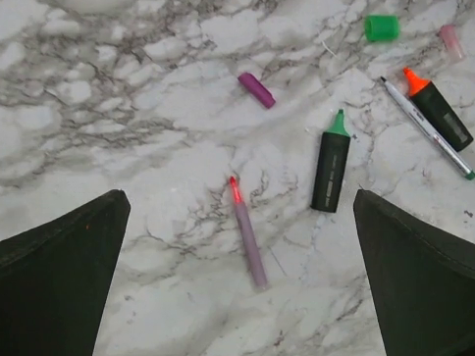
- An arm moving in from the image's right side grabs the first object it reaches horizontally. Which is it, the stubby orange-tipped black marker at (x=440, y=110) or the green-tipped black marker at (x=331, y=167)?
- The stubby orange-tipped black marker.
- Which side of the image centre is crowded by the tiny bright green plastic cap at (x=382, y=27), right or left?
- Right.
